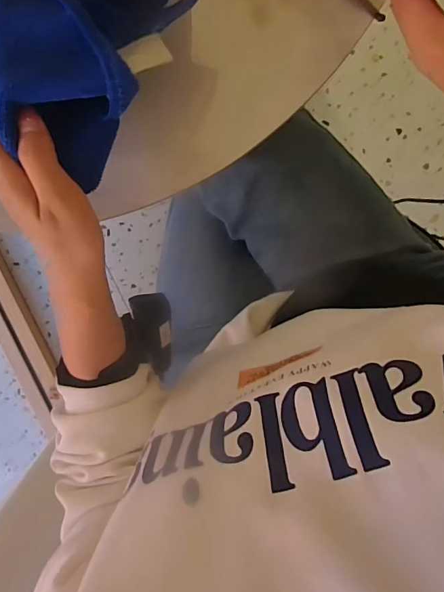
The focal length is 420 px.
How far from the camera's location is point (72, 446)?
0.323m

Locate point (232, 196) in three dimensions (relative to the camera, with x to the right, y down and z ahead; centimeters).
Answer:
(0.9, -11.1, 45.5)

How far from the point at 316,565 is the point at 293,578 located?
0.012m

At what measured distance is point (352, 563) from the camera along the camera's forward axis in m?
0.186

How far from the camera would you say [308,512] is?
0.207 metres

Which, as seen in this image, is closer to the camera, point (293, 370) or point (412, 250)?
point (293, 370)

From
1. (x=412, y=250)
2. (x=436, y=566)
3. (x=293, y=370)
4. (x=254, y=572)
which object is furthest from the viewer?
(x=412, y=250)

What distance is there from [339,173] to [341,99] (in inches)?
26.76

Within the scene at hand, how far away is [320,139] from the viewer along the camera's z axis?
438 mm

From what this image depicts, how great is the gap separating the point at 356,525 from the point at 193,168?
0.255 m

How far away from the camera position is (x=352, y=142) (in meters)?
1.024

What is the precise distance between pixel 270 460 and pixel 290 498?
0.022 metres

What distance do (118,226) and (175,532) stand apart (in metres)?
0.908

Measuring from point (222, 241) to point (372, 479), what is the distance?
30.8cm

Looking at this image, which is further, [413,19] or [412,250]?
[412,250]

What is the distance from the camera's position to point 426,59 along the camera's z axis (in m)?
0.233

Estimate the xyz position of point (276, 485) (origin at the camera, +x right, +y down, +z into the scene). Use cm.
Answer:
(2.5, 9.4, 22.3)

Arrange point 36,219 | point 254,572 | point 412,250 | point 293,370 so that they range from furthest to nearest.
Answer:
point 412,250
point 293,370
point 36,219
point 254,572

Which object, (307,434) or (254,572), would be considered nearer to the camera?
(254,572)

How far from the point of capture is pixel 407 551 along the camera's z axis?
0.180 m

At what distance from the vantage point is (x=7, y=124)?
205 millimetres

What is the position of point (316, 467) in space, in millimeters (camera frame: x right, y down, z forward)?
(44, 82, 219)

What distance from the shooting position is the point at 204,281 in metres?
0.482
